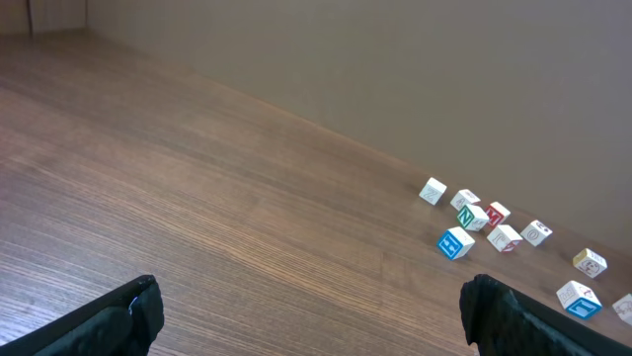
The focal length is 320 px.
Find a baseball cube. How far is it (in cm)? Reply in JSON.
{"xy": [589, 262], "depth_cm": 52.2}
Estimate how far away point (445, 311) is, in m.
0.35
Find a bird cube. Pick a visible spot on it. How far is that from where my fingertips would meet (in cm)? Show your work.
Where the fingertips would meet: at (314, 292), depth: about 9.5 cm
Bird cube: at (578, 298), depth: about 41.8 cm
Ahead = object depth - fingertip depth = 41.8 - 9.5 = 32.3 cm
Right of the fingertips: about 34.4 cm
Down from the fingertips: about 12.3 cm
Distance = sqrt(ahead^2 + right^2 + down^2) = sqrt(32.3^2 + 34.4^2 + 12.3^2) = 48.8 cm
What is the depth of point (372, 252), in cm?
38.7
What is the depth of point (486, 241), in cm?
50.1
